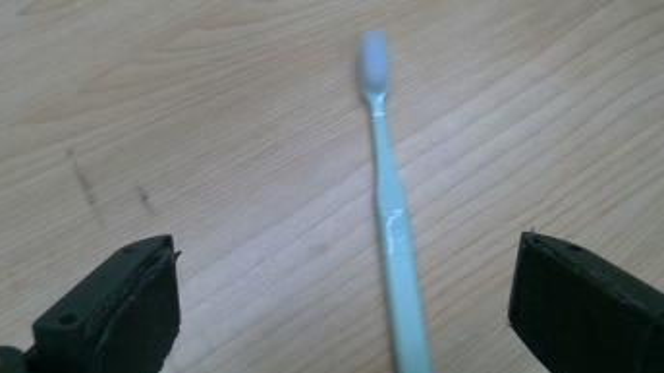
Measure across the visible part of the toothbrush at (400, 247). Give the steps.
True size: about 1.4 cm
Opposite edges: (380, 250), (412, 246)
Apparent size = sqrt((412 - 380)^2 + (250 - 246)^2) = 32 px
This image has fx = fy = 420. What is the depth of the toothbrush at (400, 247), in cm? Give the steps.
Depth = focal length * true size / apparent size = 420 * 1.4 / 32 = 18.4 cm
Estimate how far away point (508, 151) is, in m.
0.189
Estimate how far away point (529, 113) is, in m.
0.193
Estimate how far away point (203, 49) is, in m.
0.201
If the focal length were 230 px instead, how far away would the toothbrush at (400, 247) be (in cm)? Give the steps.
Depth = focal length * true size / apparent size = 230 * 1.4 / 32 = 10.1 cm
